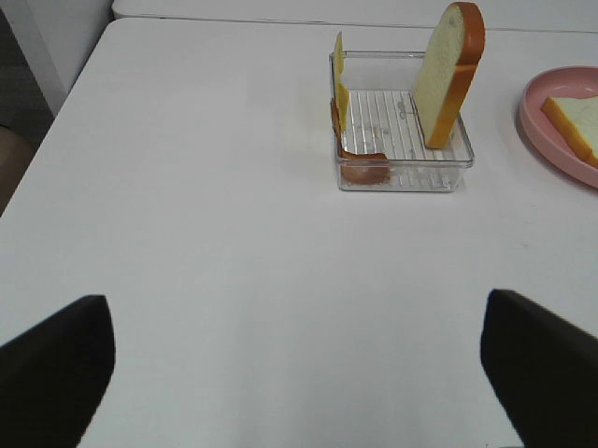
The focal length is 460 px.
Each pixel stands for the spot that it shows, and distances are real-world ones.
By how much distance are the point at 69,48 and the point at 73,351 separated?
59.6 cm

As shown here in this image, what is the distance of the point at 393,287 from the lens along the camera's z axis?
1.338 ft

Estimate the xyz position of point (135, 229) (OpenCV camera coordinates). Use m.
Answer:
(-0.154, 0.024, 0.440)

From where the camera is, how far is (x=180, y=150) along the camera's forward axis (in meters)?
0.513

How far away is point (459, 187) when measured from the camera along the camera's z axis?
19.29 inches

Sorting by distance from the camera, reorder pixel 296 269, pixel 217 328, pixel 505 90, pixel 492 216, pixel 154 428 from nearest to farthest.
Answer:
pixel 154 428, pixel 217 328, pixel 296 269, pixel 492 216, pixel 505 90

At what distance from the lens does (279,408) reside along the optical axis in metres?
0.339

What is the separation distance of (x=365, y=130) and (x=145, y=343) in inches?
13.11

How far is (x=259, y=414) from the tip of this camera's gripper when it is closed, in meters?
0.248

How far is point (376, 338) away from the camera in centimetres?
37.6

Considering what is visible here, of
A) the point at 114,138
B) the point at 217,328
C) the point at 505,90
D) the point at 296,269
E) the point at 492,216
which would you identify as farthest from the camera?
the point at 505,90

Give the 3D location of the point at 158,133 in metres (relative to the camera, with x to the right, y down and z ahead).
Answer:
(-0.159, -0.080, 0.530)

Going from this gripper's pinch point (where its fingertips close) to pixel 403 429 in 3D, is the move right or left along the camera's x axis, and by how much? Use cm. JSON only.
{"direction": "right", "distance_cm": 7.6}

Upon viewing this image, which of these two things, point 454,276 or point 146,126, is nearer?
point 454,276

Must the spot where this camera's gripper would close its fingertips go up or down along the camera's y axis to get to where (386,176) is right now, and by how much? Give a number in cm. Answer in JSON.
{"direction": "up", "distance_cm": 5.9}

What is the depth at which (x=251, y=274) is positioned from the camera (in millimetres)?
411

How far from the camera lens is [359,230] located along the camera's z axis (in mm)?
448

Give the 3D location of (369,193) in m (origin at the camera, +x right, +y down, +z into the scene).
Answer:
(0.075, -0.010, 0.480)

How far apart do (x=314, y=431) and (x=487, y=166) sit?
336 millimetres

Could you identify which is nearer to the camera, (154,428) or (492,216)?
(154,428)

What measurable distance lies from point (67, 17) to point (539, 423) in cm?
65.8

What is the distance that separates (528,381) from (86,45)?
27.01 inches

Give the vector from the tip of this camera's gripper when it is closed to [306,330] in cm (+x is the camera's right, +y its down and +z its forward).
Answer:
(0.8, 7.3, 25.8)

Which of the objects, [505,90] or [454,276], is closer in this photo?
[454,276]

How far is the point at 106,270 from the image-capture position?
41.0cm

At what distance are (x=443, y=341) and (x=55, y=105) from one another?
1.773 ft

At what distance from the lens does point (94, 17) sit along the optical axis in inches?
26.09
